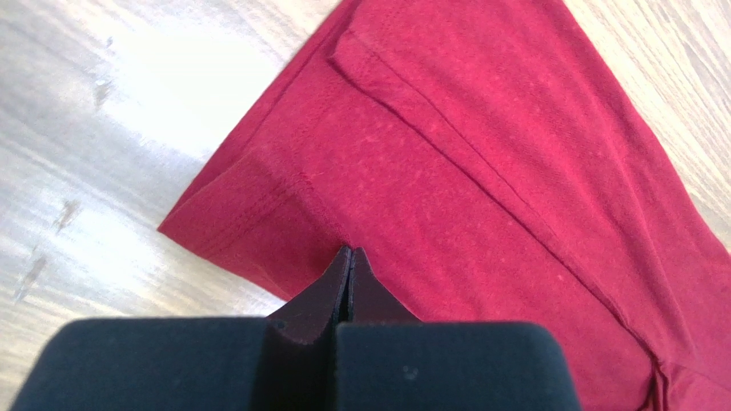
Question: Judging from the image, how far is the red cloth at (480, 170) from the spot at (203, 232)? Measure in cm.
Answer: approximately 17.8 centimeters

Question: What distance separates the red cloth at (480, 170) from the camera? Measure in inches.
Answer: approximately 10.0 inches

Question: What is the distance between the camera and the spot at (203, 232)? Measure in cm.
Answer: approximately 19.7 centimeters

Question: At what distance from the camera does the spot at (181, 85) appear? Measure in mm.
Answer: approximately 187 millimeters

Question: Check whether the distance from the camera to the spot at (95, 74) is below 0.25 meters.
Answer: yes

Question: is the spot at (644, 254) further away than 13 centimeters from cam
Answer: yes

